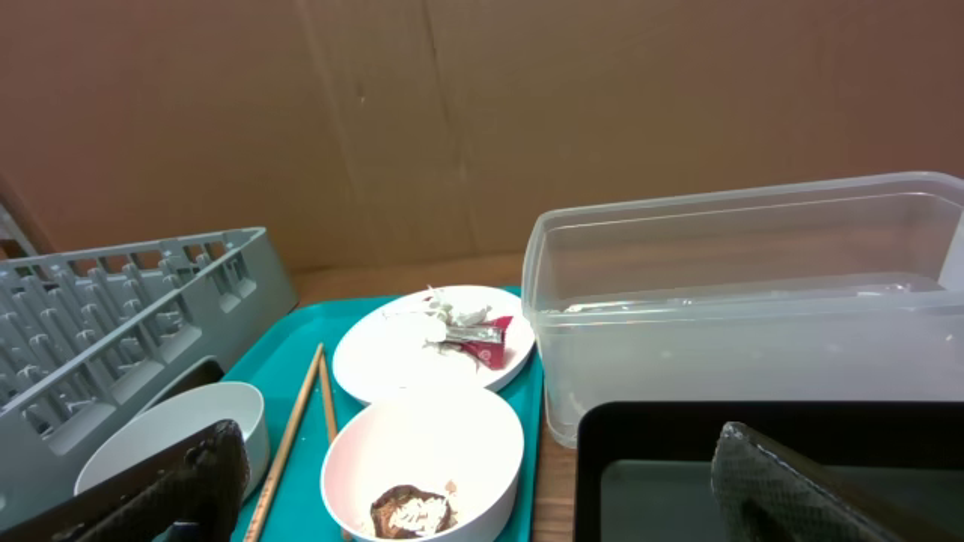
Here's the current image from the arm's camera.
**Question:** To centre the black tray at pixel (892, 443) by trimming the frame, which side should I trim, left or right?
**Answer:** Left

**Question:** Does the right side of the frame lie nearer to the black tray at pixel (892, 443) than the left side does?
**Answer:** Yes

